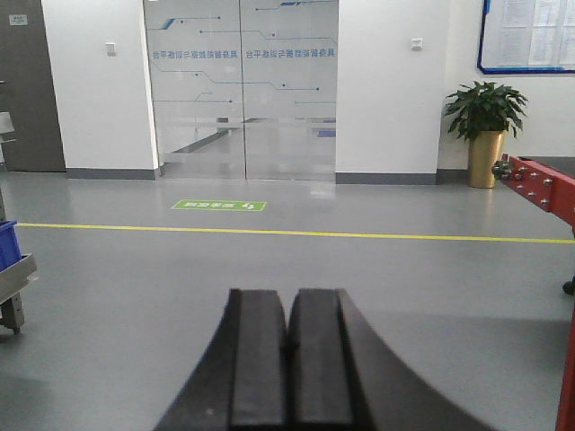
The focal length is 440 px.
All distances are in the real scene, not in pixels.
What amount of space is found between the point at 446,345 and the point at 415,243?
1.08 m

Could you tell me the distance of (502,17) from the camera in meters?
4.02

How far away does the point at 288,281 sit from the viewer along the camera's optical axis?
2.27m

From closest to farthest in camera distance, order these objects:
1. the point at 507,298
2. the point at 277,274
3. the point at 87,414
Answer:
the point at 87,414, the point at 507,298, the point at 277,274

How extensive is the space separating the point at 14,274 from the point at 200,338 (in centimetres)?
71.4

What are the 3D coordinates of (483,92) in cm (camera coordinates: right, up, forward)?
(169.0, 95.1, 389.1)

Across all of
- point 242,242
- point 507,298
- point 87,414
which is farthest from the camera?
point 242,242

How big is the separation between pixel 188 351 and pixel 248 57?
311.9 cm

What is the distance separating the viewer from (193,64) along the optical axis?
424.6cm

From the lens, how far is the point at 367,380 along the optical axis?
82mm

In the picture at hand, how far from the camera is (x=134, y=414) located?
54.83 inches

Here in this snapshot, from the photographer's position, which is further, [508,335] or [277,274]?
[277,274]

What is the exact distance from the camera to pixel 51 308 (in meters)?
2.04

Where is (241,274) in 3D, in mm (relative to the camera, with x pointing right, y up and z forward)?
(-251, -387, 2356)

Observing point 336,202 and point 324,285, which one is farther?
point 336,202

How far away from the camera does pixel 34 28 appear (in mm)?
4410

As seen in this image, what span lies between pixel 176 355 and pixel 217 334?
172.2 centimetres

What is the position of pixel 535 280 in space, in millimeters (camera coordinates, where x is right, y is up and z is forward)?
(1229, -396, 2246)

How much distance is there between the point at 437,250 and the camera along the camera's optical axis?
2636 millimetres

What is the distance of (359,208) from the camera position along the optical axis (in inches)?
136.55

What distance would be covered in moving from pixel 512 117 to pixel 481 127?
27.8 centimetres

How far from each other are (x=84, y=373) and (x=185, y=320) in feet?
1.47

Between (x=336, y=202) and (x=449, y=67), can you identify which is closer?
(x=336, y=202)
